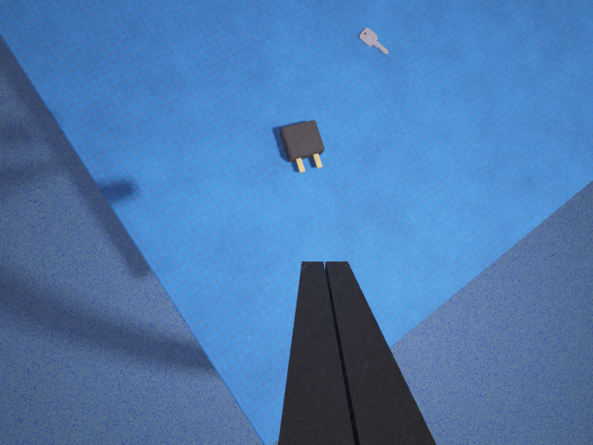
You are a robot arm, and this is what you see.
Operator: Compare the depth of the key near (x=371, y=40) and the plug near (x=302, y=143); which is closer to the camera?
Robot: The nearer one is the plug.
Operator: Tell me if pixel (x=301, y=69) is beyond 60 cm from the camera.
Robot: No
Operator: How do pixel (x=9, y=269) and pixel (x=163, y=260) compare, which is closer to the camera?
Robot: The nearer one is pixel (x=163, y=260).
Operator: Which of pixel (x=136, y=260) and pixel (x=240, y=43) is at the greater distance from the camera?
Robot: Pixel (x=136, y=260) is more distant.
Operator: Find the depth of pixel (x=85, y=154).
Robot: About 29.6 cm.
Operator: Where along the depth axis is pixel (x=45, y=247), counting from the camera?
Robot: Approximately 103.7 cm.
